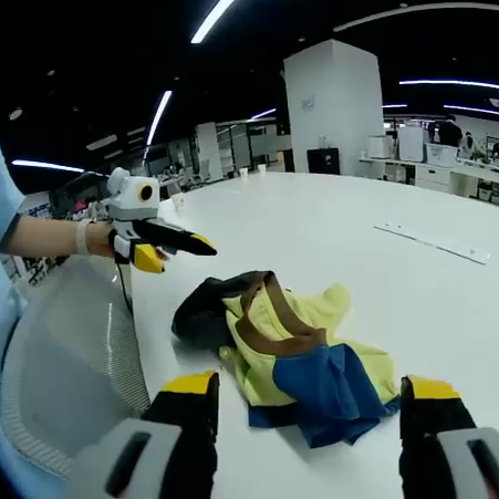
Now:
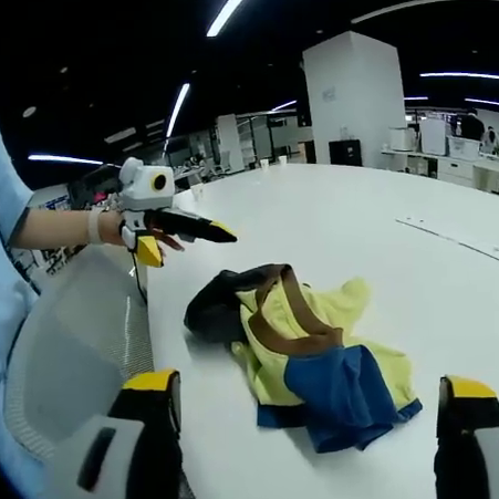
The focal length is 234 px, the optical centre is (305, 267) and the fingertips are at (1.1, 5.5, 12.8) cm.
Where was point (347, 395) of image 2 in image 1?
[335, 390]
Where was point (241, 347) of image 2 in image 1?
[229, 352]
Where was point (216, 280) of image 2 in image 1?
[202, 287]
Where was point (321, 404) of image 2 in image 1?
[310, 400]
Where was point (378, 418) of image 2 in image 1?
[366, 412]
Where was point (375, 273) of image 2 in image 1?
[355, 279]
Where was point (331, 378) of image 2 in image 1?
[318, 376]
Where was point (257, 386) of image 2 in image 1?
[246, 388]
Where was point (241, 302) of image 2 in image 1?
[227, 308]
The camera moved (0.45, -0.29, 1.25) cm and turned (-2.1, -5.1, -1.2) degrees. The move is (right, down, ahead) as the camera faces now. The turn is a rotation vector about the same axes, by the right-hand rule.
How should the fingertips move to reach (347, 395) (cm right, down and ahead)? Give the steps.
Match in image 1: (335, 390)
Lens distortion: too large to triangulate
Depth by eye ~ 14.8 cm
Right of the camera ~ 3.0 cm
Down from the camera ~ 9.2 cm
From the fingertips = (right, down, depth) - fingertips = (3.0, 9.2, 14.8) - (1.1, 5.5, 12.8) = (1.9, 3.7, 2.0) cm
Is that point where the fingertips would close? no
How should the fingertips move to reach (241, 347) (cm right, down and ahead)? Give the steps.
Match in image 1: (229, 352)
Lens distortion: too large to triangulate
Depth by eye ~ 24.3 cm
Right of the camera ~ -7.1 cm
Down from the camera ~ 8.9 cm
From the fingertips = (right, down, depth) - fingertips = (-7.1, 8.9, 24.3) - (1.1, 5.5, 12.8) = (-8.2, 3.4, 11.5) cm
Is that point where the fingertips would close? no
